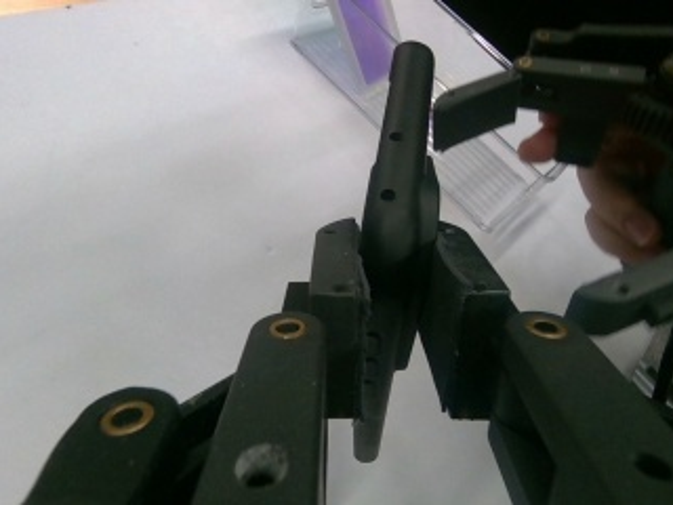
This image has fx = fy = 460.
(1) What's the z-distance of the spot at pixel (453, 268) from the camera? Use centimetres. No need to be exact.
Solution: 8
(2) What's the z-distance of the spot at pixel (659, 154) from the camera? Use centimetres. No need to be exact.
Solution: 21
(3) What's the z-distance of the phone case at (400, 171) from the camera? Use centimetres. No need to be exact.
Solution: 10
(4) What's the z-distance of the spot at pixel (11, 200) from the camera? Use centimetres. No need to be exact.
Solution: 26
(5) What's the z-distance of the spot at pixel (484, 148) from the camera? Use centimetres. No need to be exact.
Solution: 44
(6) What's the z-distance of the spot at pixel (47, 207) from the camera? Use centimetres. No need to be exact.
Solution: 27
(7) Does the spot at pixel (463, 68) sit beyond the 20 cm mark from the camera?
Solution: Yes.
